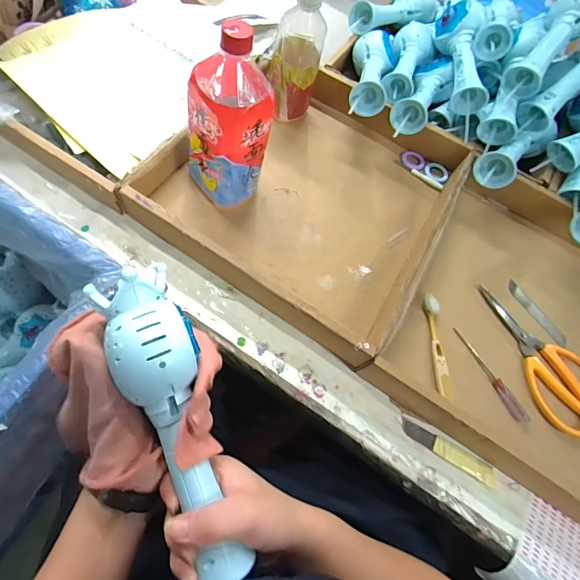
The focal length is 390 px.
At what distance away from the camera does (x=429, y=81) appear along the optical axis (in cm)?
59.6

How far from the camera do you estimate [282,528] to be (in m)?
0.314

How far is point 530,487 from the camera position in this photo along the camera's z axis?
0.461m

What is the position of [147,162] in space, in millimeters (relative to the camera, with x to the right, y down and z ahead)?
(-176, -158, 449)

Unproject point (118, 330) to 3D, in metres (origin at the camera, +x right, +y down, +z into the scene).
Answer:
(-0.123, 0.028, 0.271)

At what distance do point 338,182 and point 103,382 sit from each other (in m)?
0.412

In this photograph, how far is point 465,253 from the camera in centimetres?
55.3

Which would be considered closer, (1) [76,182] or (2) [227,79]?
(2) [227,79]

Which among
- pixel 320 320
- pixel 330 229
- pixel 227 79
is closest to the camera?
pixel 227 79

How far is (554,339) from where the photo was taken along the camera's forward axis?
532 millimetres

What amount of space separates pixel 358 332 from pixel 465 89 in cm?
38.5

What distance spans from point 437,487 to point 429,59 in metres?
0.620

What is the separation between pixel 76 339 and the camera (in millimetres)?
284

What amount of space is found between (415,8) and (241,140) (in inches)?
20.79

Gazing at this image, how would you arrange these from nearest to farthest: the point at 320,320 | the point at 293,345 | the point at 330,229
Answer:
1. the point at 320,320
2. the point at 293,345
3. the point at 330,229

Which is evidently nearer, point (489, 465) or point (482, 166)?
point (489, 465)

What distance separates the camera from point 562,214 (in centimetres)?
57.5

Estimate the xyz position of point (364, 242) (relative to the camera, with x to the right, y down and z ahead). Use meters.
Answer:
(0.100, -0.068, 0.534)

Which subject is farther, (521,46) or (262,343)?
(521,46)

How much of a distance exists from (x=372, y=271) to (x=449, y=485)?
0.807ft

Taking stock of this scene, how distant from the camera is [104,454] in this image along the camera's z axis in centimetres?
29.2

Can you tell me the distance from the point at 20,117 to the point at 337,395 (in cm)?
51.3

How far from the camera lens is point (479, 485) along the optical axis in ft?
1.464
